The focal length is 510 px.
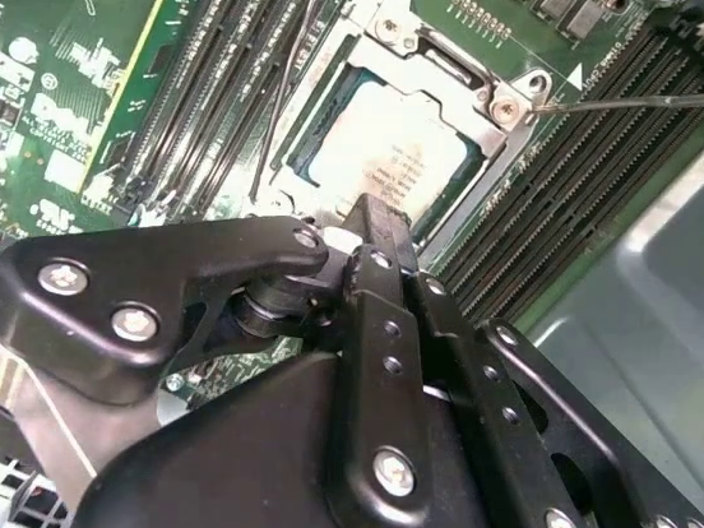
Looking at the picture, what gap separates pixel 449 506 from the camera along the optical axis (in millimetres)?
73

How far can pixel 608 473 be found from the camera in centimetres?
9.6

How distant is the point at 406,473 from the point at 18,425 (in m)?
0.057

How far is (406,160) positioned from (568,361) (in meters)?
0.094

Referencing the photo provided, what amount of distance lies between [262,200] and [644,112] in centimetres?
13.6

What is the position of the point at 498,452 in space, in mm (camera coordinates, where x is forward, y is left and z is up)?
(79, -22, -29)

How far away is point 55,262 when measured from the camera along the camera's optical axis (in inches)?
2.89

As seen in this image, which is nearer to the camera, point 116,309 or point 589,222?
point 116,309

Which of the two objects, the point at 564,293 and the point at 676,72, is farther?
the point at 564,293

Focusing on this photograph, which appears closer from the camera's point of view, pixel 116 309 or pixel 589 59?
pixel 116 309

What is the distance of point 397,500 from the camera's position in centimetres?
6.2

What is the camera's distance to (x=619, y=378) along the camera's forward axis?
0.537ft

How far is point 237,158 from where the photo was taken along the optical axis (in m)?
0.179

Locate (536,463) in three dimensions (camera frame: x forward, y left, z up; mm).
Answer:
(80, -29, -31)

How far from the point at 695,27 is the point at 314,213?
13.2 centimetres

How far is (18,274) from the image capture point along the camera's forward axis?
0.223ft

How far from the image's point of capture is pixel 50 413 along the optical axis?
0.066 m

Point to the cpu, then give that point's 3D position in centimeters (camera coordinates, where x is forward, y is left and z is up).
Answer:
(381,140), at (17.0, -1.0, 4.2)
